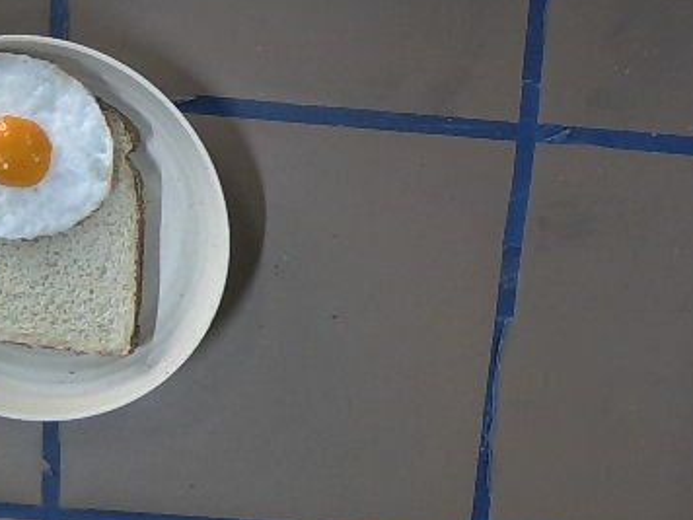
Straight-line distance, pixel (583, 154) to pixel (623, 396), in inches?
5.4 in
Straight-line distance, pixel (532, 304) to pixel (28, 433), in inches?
11.4 in
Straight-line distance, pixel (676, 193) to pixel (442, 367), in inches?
6.2 in
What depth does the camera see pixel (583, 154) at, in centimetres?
46.9 cm
